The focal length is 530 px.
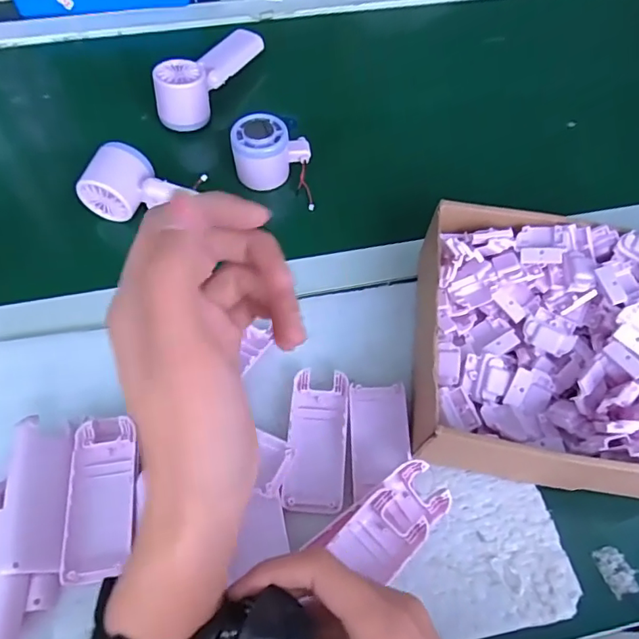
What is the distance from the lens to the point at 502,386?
0.397 m

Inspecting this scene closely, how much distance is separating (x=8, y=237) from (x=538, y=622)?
0.848m

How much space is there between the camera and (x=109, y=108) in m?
0.871

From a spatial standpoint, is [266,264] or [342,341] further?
[342,341]

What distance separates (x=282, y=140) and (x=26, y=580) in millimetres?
417

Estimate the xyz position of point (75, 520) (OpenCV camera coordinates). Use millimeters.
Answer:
(-162, 134, 350)

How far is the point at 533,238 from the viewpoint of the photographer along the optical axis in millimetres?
425

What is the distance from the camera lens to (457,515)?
377mm

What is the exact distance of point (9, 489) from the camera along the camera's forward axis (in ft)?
1.127

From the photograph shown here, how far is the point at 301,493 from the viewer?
37.5 centimetres

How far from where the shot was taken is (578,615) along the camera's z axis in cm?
34.8

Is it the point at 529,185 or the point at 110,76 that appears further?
the point at 110,76

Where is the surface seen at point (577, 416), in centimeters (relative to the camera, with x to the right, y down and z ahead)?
(18.5, 6.9, 37.6)

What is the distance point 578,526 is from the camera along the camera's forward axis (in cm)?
38.1

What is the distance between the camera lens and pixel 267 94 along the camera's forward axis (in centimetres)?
66.5

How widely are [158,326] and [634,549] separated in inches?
14.88

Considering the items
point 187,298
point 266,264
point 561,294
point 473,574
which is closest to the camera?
point 187,298

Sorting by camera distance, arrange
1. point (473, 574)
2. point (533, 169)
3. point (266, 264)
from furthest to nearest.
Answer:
point (533, 169) > point (473, 574) > point (266, 264)

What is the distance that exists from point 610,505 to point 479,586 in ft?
0.399

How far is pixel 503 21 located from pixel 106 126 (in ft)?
2.086

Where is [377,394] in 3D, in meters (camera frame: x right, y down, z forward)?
(0.045, 0.058, 0.407)

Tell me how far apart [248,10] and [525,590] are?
28.81 inches

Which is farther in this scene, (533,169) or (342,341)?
(533,169)
